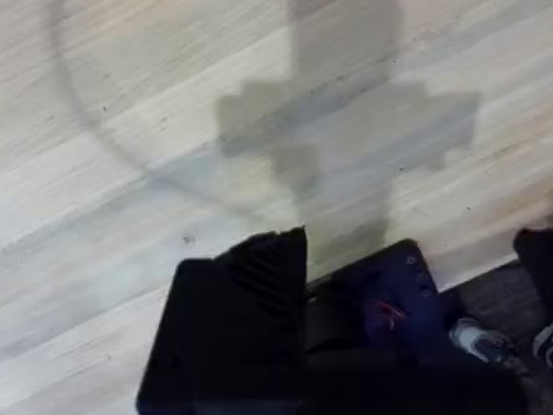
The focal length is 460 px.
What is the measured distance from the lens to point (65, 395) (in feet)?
1.471

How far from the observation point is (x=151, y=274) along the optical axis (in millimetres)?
390

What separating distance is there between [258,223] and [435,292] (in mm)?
170

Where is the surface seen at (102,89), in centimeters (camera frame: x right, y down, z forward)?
(-11.7, -7.9, 31.9)

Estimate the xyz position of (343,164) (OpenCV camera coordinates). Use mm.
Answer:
(51, -33, 352)

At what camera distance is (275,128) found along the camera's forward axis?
0.337m

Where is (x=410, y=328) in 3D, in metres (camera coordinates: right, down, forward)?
(0.124, 0.111, 0.420)

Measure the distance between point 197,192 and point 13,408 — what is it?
28.9cm

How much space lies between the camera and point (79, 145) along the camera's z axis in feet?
1.106

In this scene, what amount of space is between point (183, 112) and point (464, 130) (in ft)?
0.686

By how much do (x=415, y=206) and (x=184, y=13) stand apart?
0.224 meters

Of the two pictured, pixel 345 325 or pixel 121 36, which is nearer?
pixel 121 36

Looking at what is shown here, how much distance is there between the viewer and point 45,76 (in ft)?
1.031

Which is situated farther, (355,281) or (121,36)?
(355,281)

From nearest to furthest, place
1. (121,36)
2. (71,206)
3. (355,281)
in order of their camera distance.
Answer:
(121,36) < (71,206) < (355,281)

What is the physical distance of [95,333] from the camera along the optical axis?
0.416 meters

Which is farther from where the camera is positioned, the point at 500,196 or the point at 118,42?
the point at 500,196

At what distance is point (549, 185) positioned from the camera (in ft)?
1.209

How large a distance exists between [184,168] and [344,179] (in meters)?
0.122

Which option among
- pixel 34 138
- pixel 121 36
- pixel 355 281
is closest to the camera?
pixel 121 36

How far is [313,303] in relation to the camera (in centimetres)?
38.9

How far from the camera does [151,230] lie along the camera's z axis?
0.371 meters

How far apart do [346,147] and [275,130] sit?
0.055 metres
